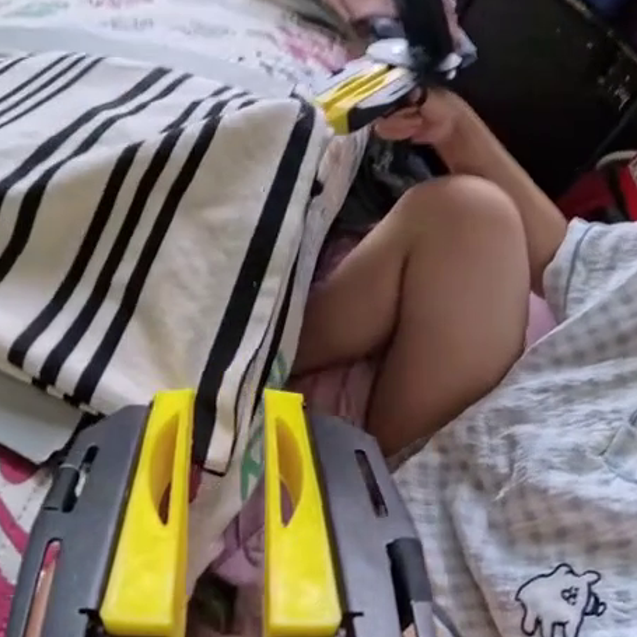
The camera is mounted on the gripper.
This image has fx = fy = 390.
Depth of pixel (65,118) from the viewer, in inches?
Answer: 9.5 inches.
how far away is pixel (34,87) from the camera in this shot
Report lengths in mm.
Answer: 258 millimetres.
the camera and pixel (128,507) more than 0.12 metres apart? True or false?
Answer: False.
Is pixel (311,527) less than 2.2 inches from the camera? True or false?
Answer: False.
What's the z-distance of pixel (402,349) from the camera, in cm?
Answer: 47.1 centimetres.
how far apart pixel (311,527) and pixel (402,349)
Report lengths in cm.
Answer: 41.0 centimetres.
